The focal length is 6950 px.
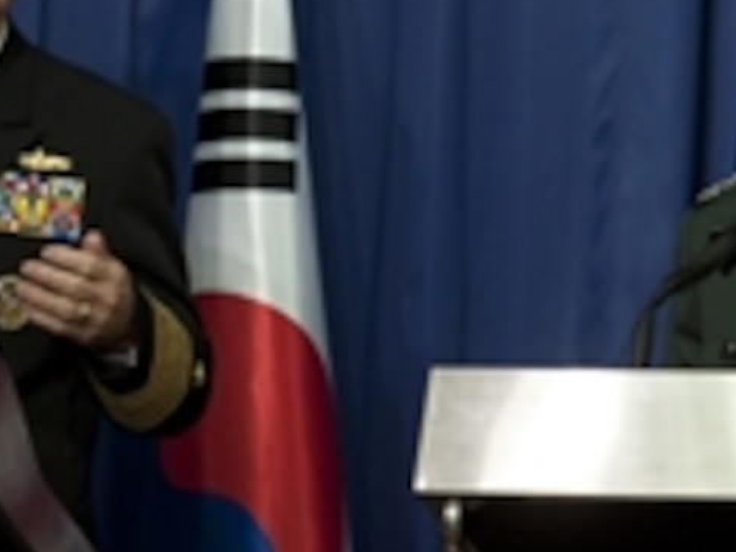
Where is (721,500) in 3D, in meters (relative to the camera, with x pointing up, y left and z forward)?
(-0.22, -0.35, 6.96)

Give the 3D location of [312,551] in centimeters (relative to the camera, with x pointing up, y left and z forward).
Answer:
(-42, 8, 1058)

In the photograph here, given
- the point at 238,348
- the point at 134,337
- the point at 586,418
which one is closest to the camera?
the point at 586,418

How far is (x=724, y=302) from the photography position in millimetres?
9034

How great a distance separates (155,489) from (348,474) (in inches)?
23.7

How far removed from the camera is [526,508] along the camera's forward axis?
7279 mm

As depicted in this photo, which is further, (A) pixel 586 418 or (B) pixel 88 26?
(B) pixel 88 26

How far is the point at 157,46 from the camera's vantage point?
1146cm

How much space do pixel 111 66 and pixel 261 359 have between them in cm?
97

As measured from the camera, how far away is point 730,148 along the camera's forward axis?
11065mm

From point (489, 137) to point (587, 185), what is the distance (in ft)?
0.84

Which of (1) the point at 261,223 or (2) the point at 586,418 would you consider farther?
(1) the point at 261,223

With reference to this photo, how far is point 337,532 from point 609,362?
23.6 inches

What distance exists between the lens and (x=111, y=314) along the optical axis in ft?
27.7

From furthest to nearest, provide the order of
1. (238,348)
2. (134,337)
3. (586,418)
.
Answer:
(238,348), (134,337), (586,418)

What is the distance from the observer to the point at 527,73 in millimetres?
11313

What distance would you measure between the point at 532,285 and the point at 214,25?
706 mm

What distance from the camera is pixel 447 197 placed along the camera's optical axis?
11344 mm

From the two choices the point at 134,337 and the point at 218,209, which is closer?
the point at 134,337

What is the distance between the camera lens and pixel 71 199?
9.31 meters

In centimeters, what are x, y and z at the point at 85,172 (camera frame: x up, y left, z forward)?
(14, 38, 937)

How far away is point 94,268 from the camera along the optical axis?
8303 mm

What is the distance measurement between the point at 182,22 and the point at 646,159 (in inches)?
35.6
